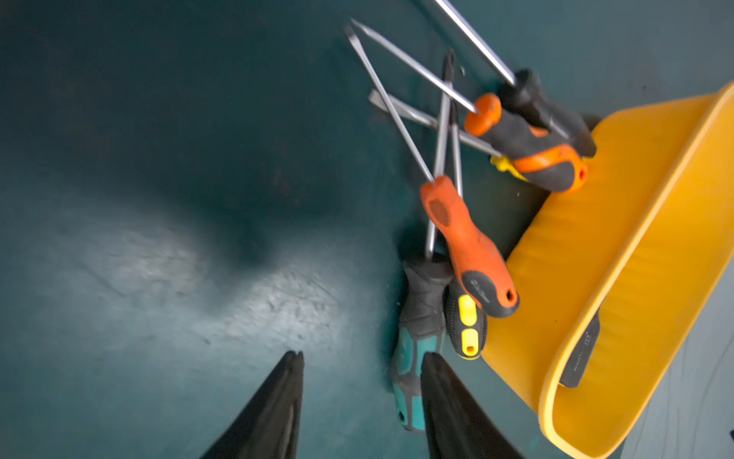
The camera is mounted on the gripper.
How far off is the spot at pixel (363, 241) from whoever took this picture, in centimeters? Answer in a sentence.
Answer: Looking through the camera, the spot at pixel (363, 241) is about 14.4 cm away.
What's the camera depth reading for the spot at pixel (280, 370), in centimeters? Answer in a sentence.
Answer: In this image, the depth of the spot at pixel (280, 370) is roughly 8.2 cm.
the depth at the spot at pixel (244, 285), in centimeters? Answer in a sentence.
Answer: From where the picture was taken, the spot at pixel (244, 285) is about 12.3 cm away.
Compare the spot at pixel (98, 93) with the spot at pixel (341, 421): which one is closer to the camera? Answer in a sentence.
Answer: Measured from the camera, the closer of the spot at pixel (98, 93) and the spot at pixel (341, 421) is the spot at pixel (98, 93).
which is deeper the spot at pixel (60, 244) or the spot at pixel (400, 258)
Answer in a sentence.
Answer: In terms of distance to the camera, between the spot at pixel (60, 244) and the spot at pixel (400, 258) the larger belongs to the spot at pixel (400, 258).
